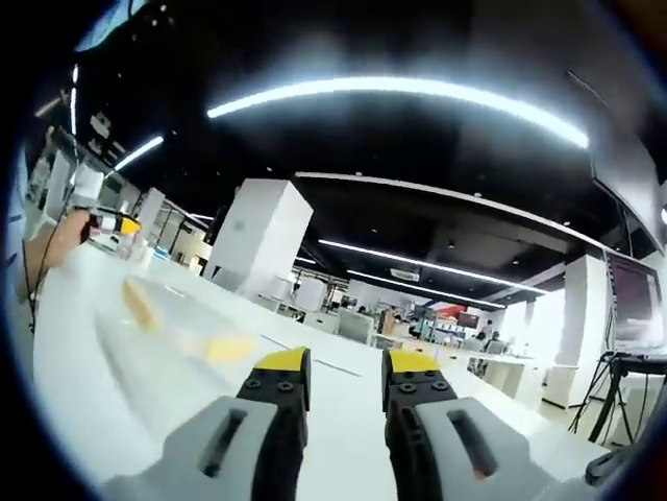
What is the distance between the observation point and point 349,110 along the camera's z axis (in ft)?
6.763

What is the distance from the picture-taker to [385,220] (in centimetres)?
396.6

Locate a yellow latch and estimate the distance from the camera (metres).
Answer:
[228,347], 0.363 metres

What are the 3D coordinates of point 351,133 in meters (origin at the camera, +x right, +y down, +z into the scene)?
(0.066, -1.473, 2.391)

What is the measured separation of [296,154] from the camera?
3006mm

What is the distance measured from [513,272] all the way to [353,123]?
4.620 meters

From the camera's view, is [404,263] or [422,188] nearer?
[422,188]

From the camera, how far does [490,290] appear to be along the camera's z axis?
4856mm

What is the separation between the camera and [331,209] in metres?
4.176

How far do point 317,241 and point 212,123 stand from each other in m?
3.777

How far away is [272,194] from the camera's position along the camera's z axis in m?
3.439

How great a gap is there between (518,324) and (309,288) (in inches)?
216.54

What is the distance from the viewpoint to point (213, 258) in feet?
10.873

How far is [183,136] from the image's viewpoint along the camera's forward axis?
112.56 inches

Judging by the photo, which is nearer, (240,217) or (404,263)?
(240,217)

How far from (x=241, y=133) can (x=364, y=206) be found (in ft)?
7.885

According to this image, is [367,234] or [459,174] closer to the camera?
[459,174]

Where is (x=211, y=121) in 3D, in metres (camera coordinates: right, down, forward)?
(-2.125, -2.082, 2.497)
